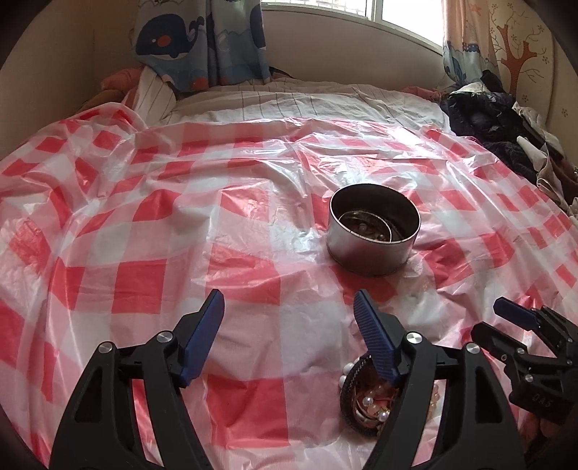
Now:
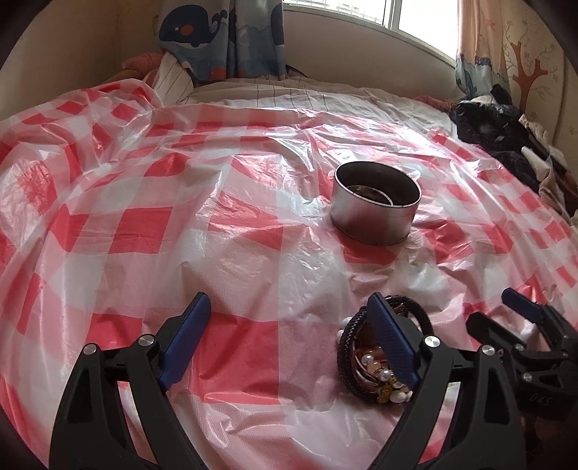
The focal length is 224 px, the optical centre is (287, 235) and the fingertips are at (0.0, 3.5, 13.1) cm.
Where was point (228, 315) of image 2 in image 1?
[237, 381]
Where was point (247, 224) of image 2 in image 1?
[244, 280]
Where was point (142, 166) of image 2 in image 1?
[129, 206]
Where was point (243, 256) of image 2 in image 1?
[243, 319]
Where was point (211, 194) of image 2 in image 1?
[204, 247]
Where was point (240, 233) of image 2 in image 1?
[237, 292]
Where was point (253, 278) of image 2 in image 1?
[255, 341]
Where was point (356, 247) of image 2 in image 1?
[355, 283]
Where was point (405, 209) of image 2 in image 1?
[403, 243]
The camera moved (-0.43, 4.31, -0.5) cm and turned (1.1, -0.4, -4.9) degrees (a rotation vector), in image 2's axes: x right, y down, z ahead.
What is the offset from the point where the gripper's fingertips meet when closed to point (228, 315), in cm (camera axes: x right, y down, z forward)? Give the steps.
Same point in image 1: (237, 381)
Lens distortion: too large to triangulate
Depth ≈ 12.1 cm
Right of the camera ≈ -3.4 cm
Down from the camera ≈ 4.7 cm
Offset = (right, down, depth) − fingertips = (-3.4, 4.7, 12.1) − (0.0, 3.5, 13.1) = (-3.4, 1.2, -1.0) cm
Between the fingers? maybe
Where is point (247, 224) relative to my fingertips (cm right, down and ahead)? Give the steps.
Same point in image 1: (244, 280)
Lens distortion: small
Corrected for the turn = (244, 280) rotated by (-1.1, 0.4, 4.9) degrees = (242, 281)
Parallax in y = 281 − 224 = 57 px
Pixels from centre = 281 − 235 = 46 px
Depth = (focal length × move down − pixels from centre × move ahead) / parallax = (224 × 4.31 − 46 × (-0.5)) / 57 = (965.44 − (-23)) / 57 = 988.44 / 57 = 17.3 cm
Right of the camera = (x − centre x) × depth / focal length = (247 − 287) × 17.3 / 224 = -3.1 cm
Down from the camera = (y − centre y) × depth / focal length = (224 − 235) × 17.3 / 224 = -0.8 cm
Offset = (right, down, depth) − fingertips = (-3.1, -0.8, 17.3) − (0.0, 3.5, 13.1) = (-3.1, -4.3, 4.2) cm
Between the fingers? no
